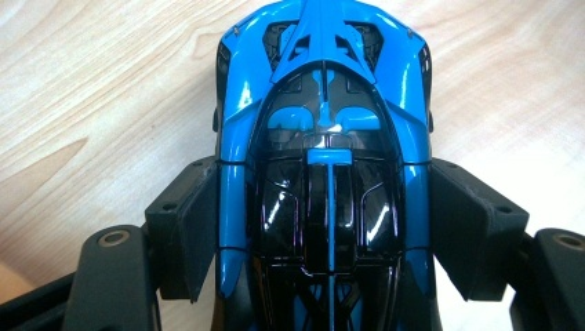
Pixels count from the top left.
In terms of distance to the camera, between the spot at pixel (504, 313) and the wooden table seen at (88, 88) the larger belongs to the wooden table seen at (88, 88).
From where the picture was taken, the spot at pixel (323, 277) is about 75 mm away.
The depth at the spot at pixel (333, 145) is 81 mm.
The image puts the spot at pixel (24, 142) at a depth of 141 mm.
The estimated depth of the spot at pixel (133, 61) from the camera is 148 mm.
